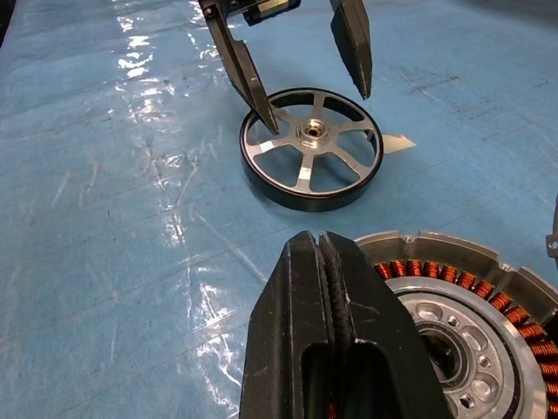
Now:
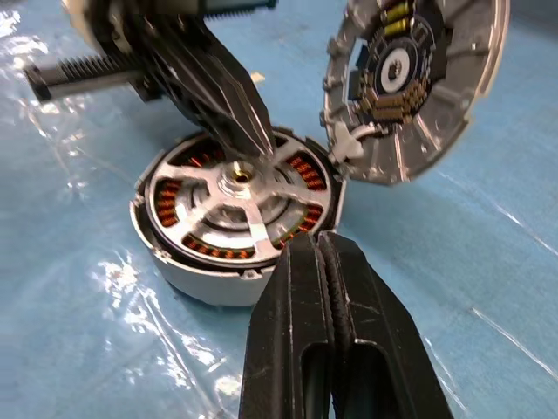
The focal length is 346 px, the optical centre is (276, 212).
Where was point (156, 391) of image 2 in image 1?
out of view
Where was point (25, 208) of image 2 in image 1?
[135, 289]
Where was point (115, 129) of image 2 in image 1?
[238, 194]
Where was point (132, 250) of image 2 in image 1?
hidden
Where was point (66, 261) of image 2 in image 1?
[175, 380]
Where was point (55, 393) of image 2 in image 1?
out of view
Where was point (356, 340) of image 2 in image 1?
on the gripper
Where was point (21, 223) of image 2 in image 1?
[129, 309]
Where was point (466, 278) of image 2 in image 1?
out of view
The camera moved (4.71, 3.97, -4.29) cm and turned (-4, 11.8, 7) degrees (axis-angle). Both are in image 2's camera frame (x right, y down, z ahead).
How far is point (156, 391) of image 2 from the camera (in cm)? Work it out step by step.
In image 1: out of view, so can't triangulate
Depth: about 13.7 cm
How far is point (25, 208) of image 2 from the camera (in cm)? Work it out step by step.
In image 1: (135, 289)
Lens distortion: small
Without the rotation = (135, 289) rotated by (4, -11.8, -7) degrees = (57, 294)
Parallax in y = 294 - 208 = 86 px
Pixels from centre = 294 - 212 = 82 px
Depth = (focal length * move down - pixels from centre * move ahead) / parallax = (346 * 3.97 - 82 * (-4.29)) / 86 = (1373.62 - (-351.78)) / 86 = 1725.4 / 86 = 20.1 cm
